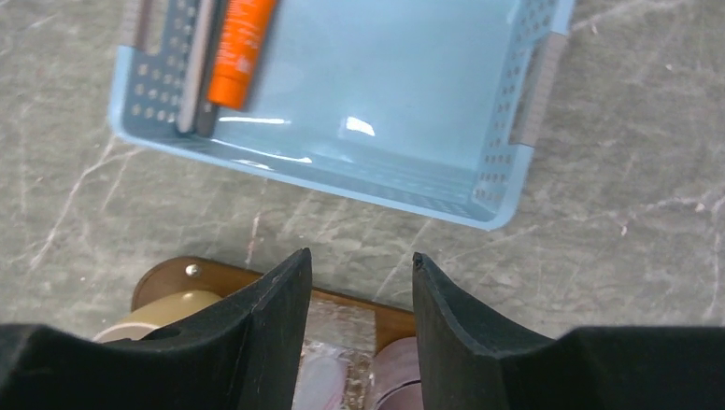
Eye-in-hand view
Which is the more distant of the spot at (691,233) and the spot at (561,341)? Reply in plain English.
I think the spot at (691,233).
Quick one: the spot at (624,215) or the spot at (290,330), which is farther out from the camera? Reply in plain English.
Looks like the spot at (624,215).
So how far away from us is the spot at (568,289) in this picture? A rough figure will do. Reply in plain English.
The spot at (568,289) sits about 38 centimeters away.
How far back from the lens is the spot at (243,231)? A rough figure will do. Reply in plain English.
38 centimeters or so.
